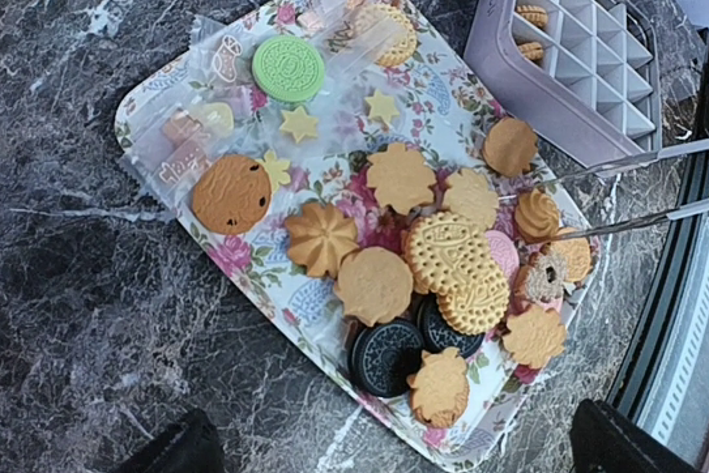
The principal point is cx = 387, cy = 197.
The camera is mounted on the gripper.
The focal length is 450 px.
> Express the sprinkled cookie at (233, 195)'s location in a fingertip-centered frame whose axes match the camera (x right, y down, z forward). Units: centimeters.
(-8.3, -5.5, 13.0)
